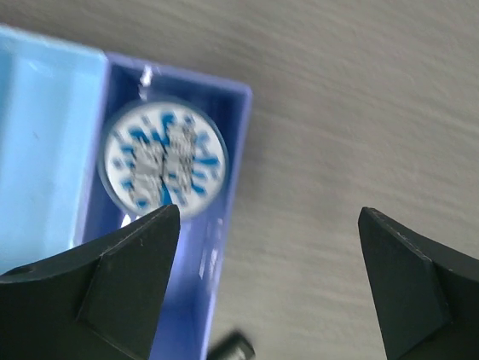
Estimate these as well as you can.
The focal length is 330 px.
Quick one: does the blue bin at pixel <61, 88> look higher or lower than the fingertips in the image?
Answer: higher
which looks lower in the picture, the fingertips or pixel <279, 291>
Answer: pixel <279, 291>
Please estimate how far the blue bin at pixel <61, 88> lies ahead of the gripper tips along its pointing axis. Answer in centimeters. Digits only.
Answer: 10.1
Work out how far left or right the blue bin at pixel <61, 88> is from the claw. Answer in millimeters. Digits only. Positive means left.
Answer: 138
